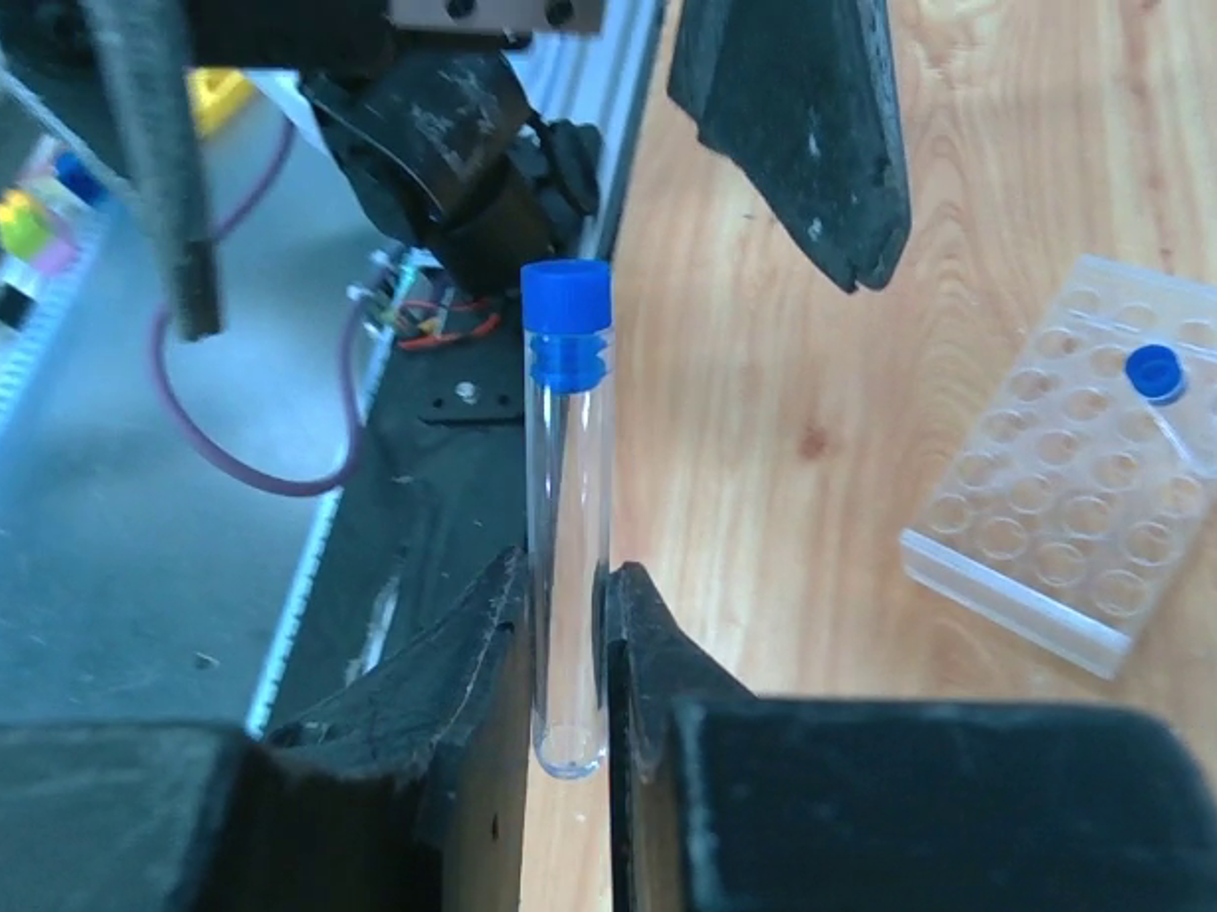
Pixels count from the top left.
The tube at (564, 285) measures 0.011 meters across.
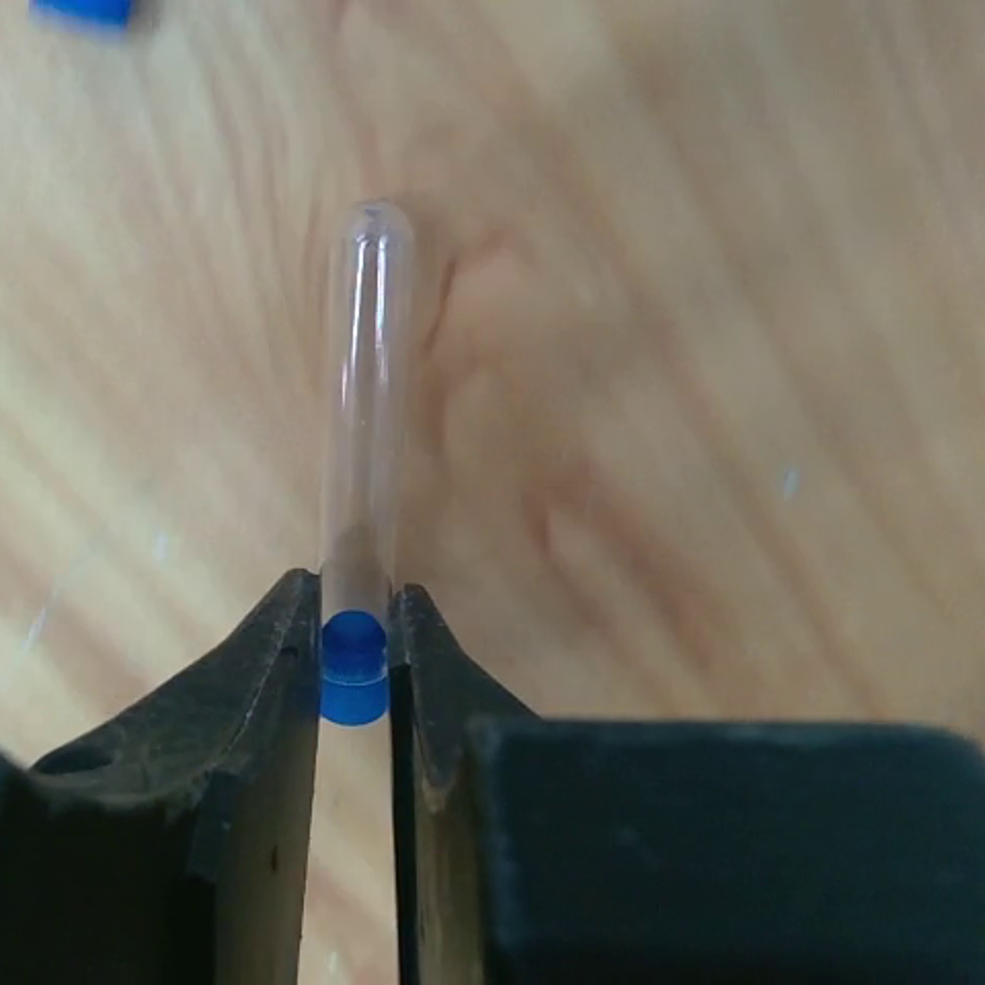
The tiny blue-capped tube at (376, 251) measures 0.013 meters across.
